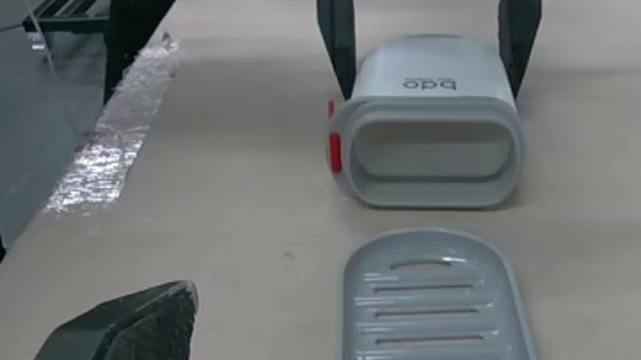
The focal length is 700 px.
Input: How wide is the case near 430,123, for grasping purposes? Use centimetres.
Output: 6.6 centimetres
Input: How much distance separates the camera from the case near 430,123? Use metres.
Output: 0.244 metres
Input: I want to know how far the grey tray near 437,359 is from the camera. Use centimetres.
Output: 19.7 centimetres
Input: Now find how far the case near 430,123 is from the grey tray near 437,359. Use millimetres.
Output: 87 millimetres
